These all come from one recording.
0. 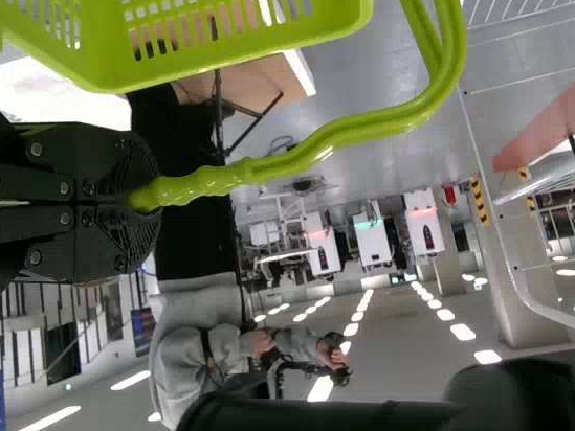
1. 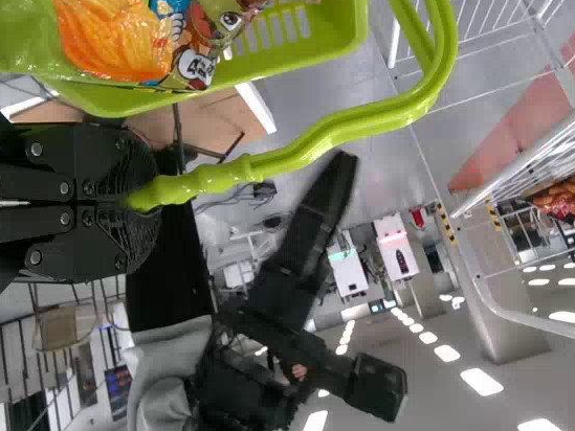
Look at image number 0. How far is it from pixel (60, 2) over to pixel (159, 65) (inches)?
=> 3 in
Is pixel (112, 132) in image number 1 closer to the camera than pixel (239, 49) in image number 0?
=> yes
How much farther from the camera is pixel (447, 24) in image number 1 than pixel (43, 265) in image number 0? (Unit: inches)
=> 1 in
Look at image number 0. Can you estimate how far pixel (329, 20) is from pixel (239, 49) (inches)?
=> 3 in
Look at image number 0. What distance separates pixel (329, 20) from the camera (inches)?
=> 13 in
